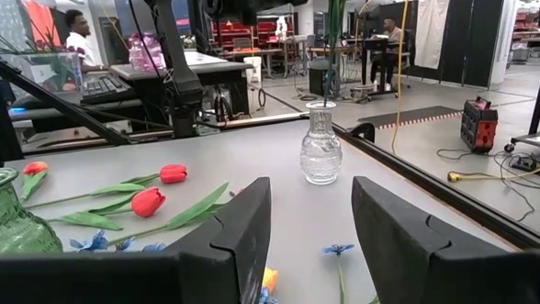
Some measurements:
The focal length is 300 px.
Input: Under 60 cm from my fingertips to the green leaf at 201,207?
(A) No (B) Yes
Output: B
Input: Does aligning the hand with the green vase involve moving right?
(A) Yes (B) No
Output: B
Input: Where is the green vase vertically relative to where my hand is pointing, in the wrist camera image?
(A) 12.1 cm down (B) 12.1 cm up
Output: A
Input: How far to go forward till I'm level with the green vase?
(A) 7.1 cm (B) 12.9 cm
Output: B
